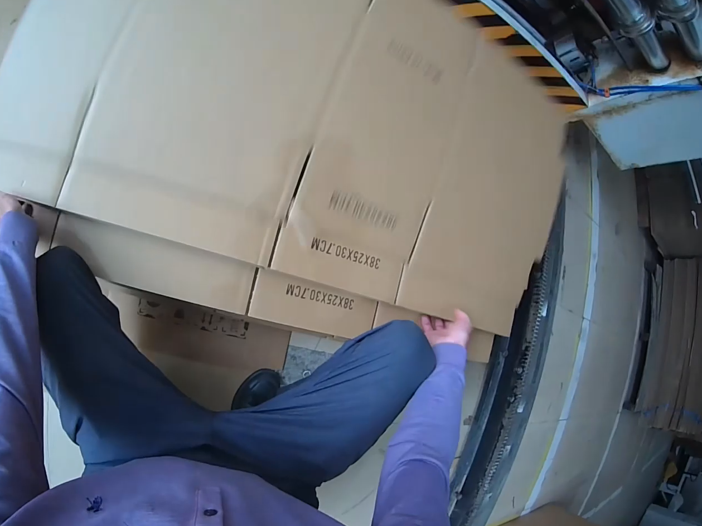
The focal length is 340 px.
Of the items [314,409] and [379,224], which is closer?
[314,409]

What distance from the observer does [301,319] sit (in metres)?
0.608

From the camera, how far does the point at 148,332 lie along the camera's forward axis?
0.611m

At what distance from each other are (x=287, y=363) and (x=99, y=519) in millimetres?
611

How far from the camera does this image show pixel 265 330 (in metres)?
0.721

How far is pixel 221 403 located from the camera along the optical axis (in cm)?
66.8

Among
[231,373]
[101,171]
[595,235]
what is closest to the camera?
[101,171]

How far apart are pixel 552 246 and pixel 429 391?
0.782 meters

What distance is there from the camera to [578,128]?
139.5 cm

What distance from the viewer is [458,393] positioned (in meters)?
0.484

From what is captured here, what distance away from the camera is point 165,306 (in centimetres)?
62.4

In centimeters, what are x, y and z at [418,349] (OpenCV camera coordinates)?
(11.0, 13.6, 53.0)

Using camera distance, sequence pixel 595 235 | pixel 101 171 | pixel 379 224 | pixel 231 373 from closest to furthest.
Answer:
pixel 101 171 < pixel 379 224 < pixel 231 373 < pixel 595 235

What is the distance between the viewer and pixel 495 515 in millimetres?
1133

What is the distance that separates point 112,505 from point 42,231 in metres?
0.474

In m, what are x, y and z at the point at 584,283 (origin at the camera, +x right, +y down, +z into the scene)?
(1.127, 0.078, 1.357)

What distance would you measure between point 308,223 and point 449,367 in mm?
331

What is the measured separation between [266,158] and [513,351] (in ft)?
3.092

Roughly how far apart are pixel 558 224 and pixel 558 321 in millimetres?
460

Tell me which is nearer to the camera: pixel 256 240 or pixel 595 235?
pixel 256 240

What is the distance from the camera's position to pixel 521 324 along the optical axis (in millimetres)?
997

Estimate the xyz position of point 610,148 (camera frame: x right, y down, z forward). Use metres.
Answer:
(1.036, -0.463, 1.006)
